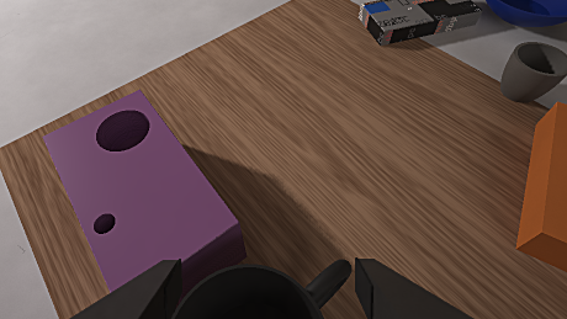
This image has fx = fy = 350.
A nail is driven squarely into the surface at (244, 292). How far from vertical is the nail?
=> 82 degrees
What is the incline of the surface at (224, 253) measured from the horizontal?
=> 90 degrees
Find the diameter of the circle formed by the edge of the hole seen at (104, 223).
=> 13 millimetres
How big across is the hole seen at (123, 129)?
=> 38 millimetres
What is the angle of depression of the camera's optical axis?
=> 57 degrees
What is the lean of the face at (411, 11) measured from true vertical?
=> 90 degrees
